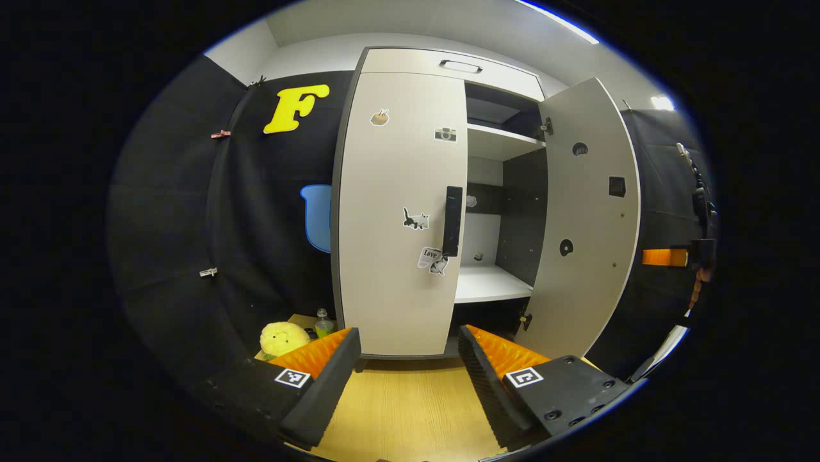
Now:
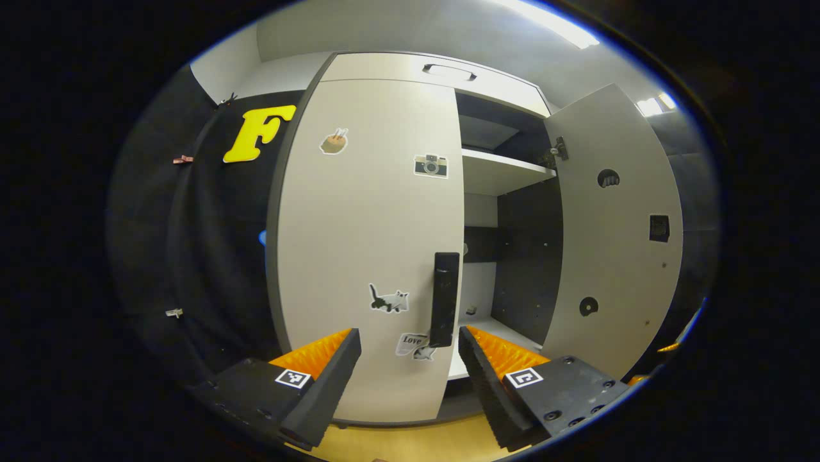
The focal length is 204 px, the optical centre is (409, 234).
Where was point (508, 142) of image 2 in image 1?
[511, 118]
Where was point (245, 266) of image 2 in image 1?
[286, 219]
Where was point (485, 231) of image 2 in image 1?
[492, 189]
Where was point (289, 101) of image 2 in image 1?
[319, 81]
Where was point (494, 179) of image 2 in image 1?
[501, 148]
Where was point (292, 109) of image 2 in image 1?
[324, 88]
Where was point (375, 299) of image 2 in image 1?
[407, 218]
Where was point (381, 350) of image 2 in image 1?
[407, 263]
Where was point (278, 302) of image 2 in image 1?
[337, 224]
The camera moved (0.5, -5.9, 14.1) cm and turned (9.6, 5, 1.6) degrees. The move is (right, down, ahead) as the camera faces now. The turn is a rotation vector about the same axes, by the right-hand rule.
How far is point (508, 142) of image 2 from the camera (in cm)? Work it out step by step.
In image 1: (511, 118)
Lens distortion: too large to triangulate
Depth by eye ≈ 48.5 cm
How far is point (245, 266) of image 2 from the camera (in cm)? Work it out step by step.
In image 1: (286, 219)
Lens distortion: too large to triangulate
Depth by eye ≈ 52.1 cm
